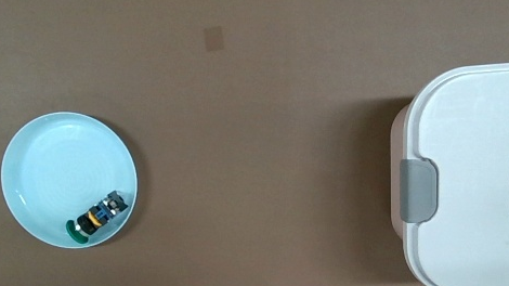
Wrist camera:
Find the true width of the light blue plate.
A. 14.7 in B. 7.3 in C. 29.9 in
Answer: B. 7.3 in
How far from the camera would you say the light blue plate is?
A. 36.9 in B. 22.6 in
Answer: B. 22.6 in
